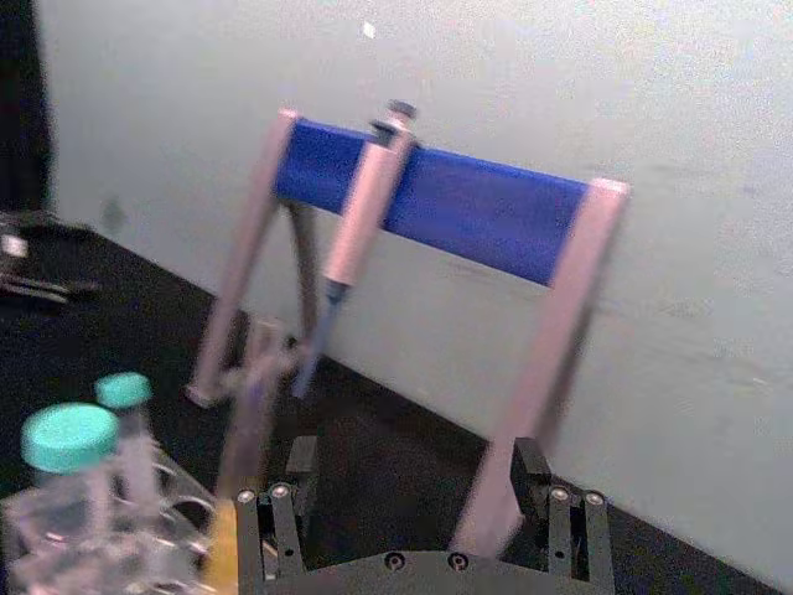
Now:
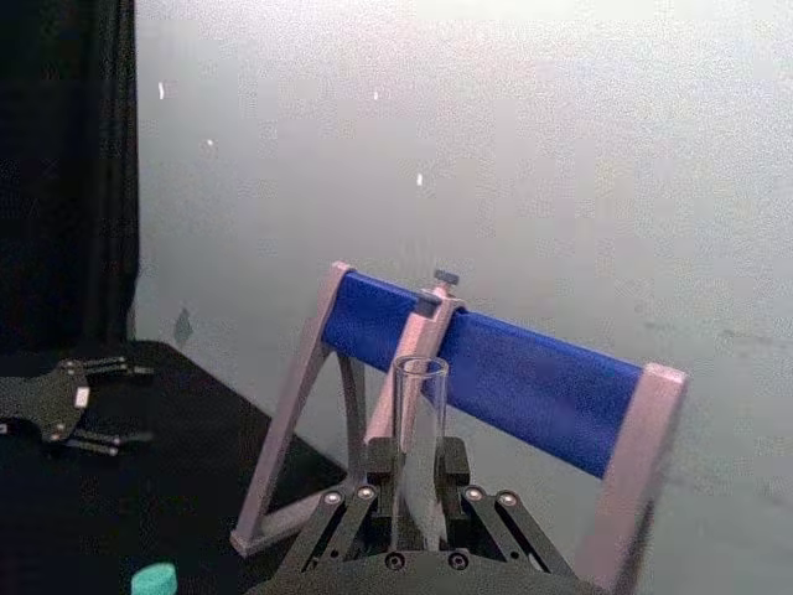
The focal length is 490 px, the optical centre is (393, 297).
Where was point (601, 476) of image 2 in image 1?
[546, 283]
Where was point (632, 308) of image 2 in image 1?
[576, 150]
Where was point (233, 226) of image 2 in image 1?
[160, 93]
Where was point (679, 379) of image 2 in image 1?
[620, 189]
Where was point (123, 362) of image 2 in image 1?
[55, 219]
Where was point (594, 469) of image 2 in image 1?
[539, 278]
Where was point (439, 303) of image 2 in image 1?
[395, 132]
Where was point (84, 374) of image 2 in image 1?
[15, 227]
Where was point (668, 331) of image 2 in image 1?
[607, 170]
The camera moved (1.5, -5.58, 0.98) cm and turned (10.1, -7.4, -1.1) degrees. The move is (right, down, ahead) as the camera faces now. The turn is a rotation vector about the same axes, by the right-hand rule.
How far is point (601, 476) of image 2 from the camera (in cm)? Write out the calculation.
In image 1: (546, 283)
Lens distortion: small
Without the rotation = (546, 283) rotated by (-10.1, 7.4, 1.1) degrees = (621, 375)
Shift in y = 375 − 476 = -101 px
Pixels from centre = 375 − 297 = 78 px
Depth = (focal length × move down − pixels from centre × move ahead) / shift = (490 × (-5.58) − 78 × 0.98) / (-101) = (-2734.2 − 76.44) / (-101) = -2810.64 / (-101) = 27.8 cm
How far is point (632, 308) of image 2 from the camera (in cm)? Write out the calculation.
In image 1: (576, 150)
Lens distortion: small
Without the rotation = (576, 150) rotated by (-10.1, 7.4, 1.1) degrees = (646, 239)
Shift in y = 239 − 308 = -69 px
Pixels from centre = 239 − 297 = -58 px
Depth = (focal length × move down − pixels from centre × move ahead) / shift = (490 × (-5.58) − (-58) × 0.98) / (-69) = (-2734.2 − (-56.84)) / (-69) = -2677.36 / (-69) = 38.8 cm
